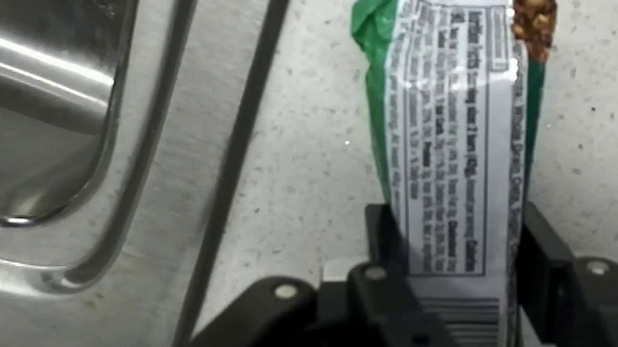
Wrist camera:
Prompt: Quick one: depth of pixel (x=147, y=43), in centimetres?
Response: 21.6 cm.

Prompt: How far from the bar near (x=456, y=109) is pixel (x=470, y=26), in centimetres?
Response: About 2.0 cm, straight-line.

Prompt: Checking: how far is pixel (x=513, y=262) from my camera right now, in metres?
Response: I'd say 0.149 m.

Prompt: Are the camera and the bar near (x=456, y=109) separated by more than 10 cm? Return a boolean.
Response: True

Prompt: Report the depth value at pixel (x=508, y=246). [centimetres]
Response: About 14.6 cm.

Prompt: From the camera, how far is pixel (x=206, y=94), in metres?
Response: Pixel (x=206, y=94) sits about 0.212 m away.

